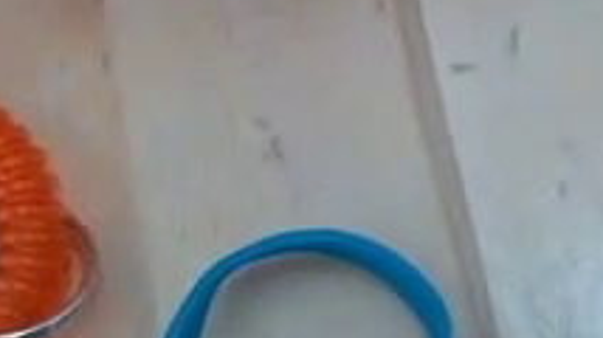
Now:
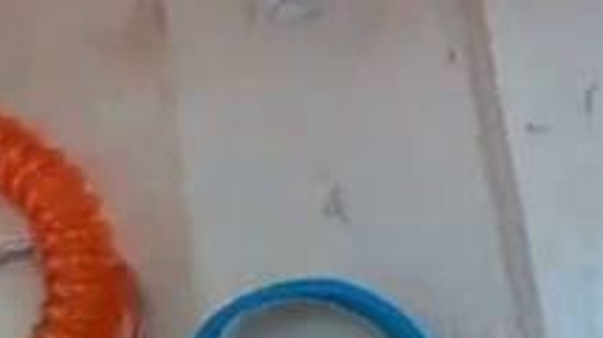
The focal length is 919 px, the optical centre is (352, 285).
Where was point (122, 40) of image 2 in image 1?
[63, 8]
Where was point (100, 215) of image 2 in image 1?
[46, 168]
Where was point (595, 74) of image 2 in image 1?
[518, 15]
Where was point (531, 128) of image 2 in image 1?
[456, 67]
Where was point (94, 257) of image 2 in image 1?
[41, 207]
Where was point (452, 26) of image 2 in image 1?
out of view
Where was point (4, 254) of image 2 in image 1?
out of view
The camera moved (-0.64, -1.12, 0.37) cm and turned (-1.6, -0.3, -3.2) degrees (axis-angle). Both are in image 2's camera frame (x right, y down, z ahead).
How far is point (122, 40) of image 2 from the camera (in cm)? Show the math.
Match in image 1: (63, 8)
Lens distortion: small
Corrected for the turn = (63, 8) rotated by (1.6, 0.3, 3.2) degrees = (82, -36)
Shift in y = -36 − 40 = -76 px
Pixels from centre = -36 − 285 = -321 px
Depth = (focal length × move down − pixels from centre × move ahead) / shift = (919 × (-1.12) − (-321) × 0.37) / (-76) = (-1029.28 − (-118.77)) / (-76) = -910.51 / (-76) = 12.0 cm
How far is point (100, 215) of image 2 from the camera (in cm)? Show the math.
Match in image 1: (46, 168)
Lens distortion: small
Corrected for the turn = (46, 168) rotated by (1.6, 0.3, 3.2) degrees = (58, 125)
Shift in y = 125 − 215 = -90 px
Pixels from centre = 125 − 285 = -160 px
Depth = (focal length × move down − pixels from centre × move ahead) / shift = (919 × (-1.12) − (-160) × 0.37) / (-90) = (-1029.28 − (-59.2)) / (-90) = -970.08 / (-90) = 10.8 cm
